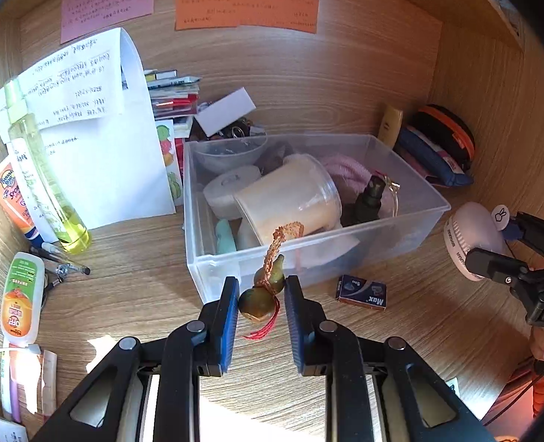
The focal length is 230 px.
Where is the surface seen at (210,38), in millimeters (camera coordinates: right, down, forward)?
(-81, -255, 233)

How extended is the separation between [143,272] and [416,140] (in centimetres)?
48.3

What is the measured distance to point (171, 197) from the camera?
0.245 metres

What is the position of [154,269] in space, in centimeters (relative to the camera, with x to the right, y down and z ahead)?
(-11.6, 4.8, 20.2)

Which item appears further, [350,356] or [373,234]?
[373,234]

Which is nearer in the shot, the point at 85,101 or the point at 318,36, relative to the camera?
the point at 85,101

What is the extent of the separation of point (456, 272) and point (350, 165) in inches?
8.12

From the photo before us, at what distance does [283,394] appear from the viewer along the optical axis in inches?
5.24

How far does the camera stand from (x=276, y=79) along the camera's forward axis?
30.8 centimetres

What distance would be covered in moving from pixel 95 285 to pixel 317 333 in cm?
22.4

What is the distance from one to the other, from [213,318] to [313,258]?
3.82 inches

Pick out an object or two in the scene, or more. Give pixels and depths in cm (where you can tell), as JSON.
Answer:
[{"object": "small green gourd charm", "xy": [262, 301], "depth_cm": 10.5}, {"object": "dark bottle", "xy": [370, 201], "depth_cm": 16.9}, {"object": "cream tub", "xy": [292, 197], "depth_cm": 16.1}, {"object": "small blue box", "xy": [361, 292], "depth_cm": 19.3}, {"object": "clear plastic bin", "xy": [222, 272]}, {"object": "red tassel", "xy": [261, 331]}]

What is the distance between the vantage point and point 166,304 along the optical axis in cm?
17.8

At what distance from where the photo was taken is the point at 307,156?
0.169m

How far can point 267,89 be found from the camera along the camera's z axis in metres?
0.316

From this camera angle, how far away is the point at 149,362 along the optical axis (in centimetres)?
5.9

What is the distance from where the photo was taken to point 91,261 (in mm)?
196

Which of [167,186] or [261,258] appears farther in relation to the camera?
[167,186]
